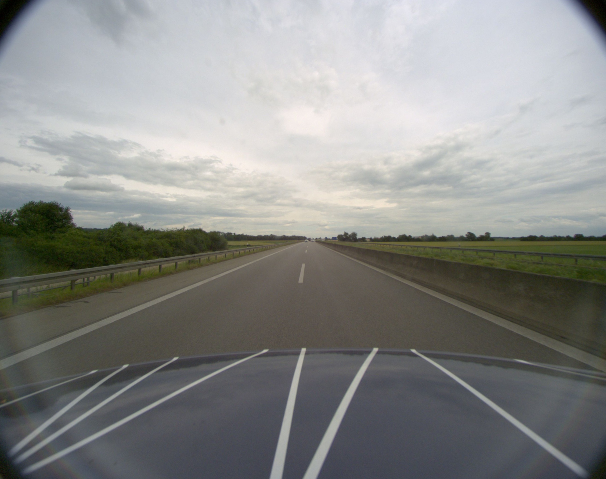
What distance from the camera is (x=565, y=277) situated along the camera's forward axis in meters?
4.22

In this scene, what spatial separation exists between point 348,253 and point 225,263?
35.9ft

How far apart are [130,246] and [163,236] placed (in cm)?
1210

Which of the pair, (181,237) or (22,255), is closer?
(22,255)

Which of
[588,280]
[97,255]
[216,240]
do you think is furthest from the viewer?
[216,240]

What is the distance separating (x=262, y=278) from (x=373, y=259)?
22.1 feet

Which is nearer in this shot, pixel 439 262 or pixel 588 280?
pixel 588 280

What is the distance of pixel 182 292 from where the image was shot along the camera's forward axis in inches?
279

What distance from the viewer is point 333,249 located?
3191 cm

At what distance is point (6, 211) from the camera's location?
37.1 meters

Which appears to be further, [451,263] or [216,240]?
[216,240]

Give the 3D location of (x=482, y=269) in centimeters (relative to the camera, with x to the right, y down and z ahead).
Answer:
(473, 72, 564)

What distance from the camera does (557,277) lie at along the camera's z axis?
431 centimetres

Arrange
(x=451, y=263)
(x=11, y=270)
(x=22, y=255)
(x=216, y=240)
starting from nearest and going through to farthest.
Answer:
1. (x=451, y=263)
2. (x=11, y=270)
3. (x=22, y=255)
4. (x=216, y=240)

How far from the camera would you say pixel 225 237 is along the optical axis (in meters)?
65.2

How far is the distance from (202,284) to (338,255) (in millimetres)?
14189

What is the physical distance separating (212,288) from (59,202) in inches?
1989

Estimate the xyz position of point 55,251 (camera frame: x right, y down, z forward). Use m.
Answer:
(-26.82, 1.06, 22.92)

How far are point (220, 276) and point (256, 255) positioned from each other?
1342cm

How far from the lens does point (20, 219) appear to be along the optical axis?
33.7m

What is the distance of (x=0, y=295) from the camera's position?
4926mm

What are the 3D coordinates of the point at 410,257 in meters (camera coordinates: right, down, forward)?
(4.66, 0.70, 9.32)

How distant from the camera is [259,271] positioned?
11204mm
